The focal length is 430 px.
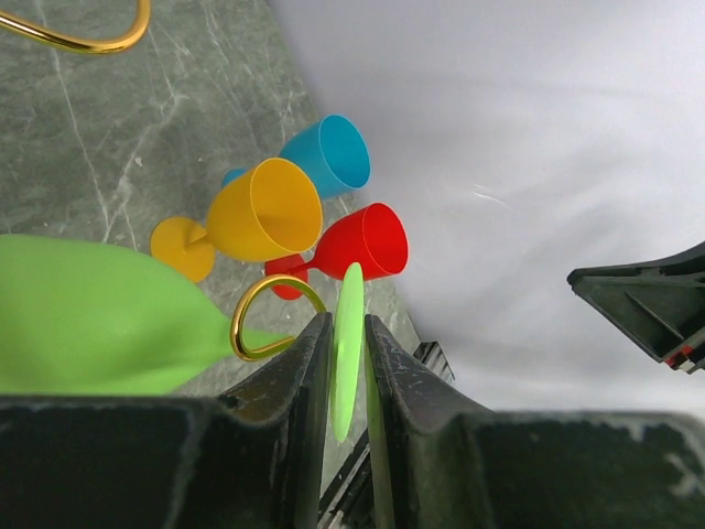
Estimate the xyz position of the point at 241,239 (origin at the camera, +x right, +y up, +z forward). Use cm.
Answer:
(-9.0, 2.3, 35.4)

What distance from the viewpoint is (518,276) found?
0.710 metres

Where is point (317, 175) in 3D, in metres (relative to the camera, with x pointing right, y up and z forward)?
(-0.034, 0.092, 0.435)

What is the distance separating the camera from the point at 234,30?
1.963ft

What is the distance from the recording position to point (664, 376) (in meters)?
0.666

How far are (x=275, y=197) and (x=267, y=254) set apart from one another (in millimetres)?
74

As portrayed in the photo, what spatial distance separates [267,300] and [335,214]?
210 millimetres

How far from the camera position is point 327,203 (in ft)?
2.224

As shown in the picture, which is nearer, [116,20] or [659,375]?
[116,20]

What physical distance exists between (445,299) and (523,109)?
0.347 metres

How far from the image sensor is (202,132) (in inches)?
20.34

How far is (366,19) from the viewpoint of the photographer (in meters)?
0.649

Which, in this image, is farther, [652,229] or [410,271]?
[410,271]

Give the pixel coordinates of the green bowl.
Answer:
[98,321]

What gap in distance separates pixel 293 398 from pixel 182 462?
0.152ft

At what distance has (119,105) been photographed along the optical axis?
0.441 m

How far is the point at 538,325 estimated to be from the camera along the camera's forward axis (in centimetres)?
73.1

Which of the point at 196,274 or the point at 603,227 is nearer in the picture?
the point at 196,274
